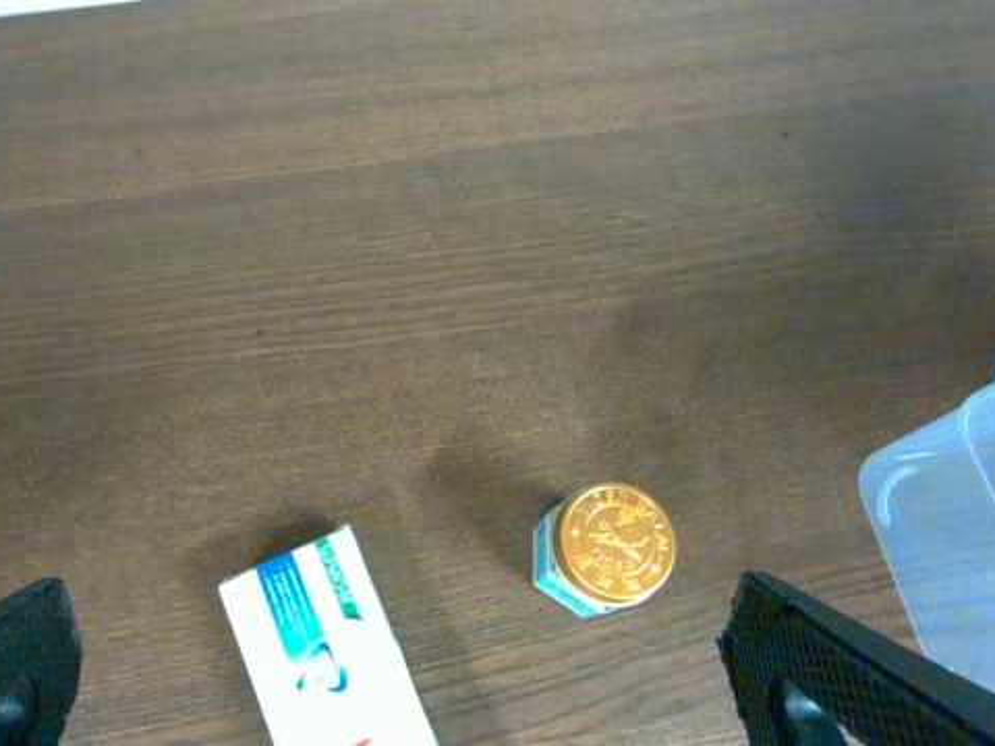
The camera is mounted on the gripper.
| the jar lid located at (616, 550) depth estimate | 222 millimetres |
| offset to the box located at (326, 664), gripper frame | 27 millimetres to the left / 118 millimetres down / 92 millimetres forward |
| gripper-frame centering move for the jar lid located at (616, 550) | 70 millimetres to the right / 77 millimetres down |
